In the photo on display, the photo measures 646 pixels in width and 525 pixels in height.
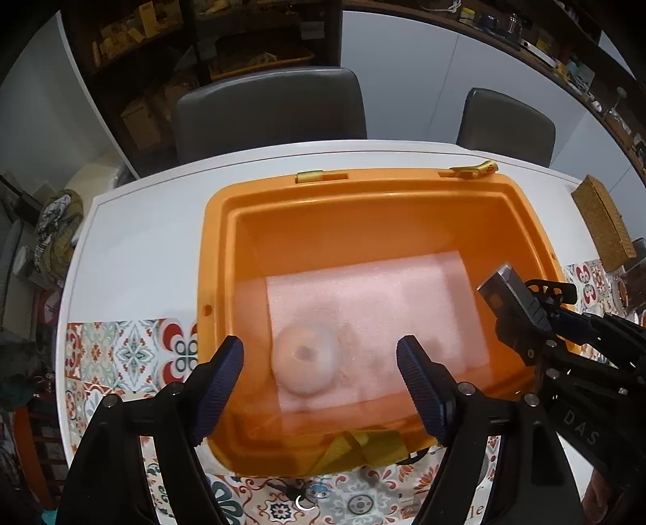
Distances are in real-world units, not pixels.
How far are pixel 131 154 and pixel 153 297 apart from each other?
88.0cm

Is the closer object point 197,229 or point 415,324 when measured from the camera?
point 415,324

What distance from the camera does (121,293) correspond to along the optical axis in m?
0.29

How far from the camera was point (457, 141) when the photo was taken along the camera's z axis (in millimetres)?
420

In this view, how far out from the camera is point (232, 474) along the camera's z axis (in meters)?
0.20

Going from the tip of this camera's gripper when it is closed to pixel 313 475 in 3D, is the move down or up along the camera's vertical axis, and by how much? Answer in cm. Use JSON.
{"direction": "down", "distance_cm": 7.0}

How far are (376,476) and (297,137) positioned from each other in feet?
1.82

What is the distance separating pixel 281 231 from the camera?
20.9 cm

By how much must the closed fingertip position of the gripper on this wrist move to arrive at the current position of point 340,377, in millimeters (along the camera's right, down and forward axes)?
(21, 73, 114)

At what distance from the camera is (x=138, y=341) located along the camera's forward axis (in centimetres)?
26.2

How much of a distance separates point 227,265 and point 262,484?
0.24 meters

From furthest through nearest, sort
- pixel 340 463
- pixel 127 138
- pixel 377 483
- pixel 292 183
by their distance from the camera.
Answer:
1. pixel 127 138
2. pixel 377 483
3. pixel 292 183
4. pixel 340 463

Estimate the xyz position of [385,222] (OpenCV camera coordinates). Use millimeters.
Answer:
(60, -48, 219)

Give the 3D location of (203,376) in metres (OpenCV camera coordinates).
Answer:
(-0.042, 0.037, 0.078)

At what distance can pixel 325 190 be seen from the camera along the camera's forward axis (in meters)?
0.18

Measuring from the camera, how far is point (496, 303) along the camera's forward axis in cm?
12.6

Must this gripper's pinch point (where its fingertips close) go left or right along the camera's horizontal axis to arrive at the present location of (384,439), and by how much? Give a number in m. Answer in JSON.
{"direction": "right", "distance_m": 0.031}

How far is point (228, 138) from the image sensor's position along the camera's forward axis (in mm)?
403

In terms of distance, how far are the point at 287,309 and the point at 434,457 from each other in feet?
0.83

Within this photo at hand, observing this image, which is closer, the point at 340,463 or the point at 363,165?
the point at 340,463

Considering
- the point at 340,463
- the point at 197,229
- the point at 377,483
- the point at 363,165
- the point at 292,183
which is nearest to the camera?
the point at 340,463

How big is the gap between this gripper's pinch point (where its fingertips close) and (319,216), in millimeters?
107

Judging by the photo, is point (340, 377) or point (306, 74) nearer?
point (340, 377)

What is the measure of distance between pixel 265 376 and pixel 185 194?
1.080 feet

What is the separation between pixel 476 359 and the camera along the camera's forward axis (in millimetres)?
247

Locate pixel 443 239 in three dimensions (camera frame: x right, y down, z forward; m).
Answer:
(0.145, -0.041, 0.265)

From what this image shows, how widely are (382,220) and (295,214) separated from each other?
79 millimetres
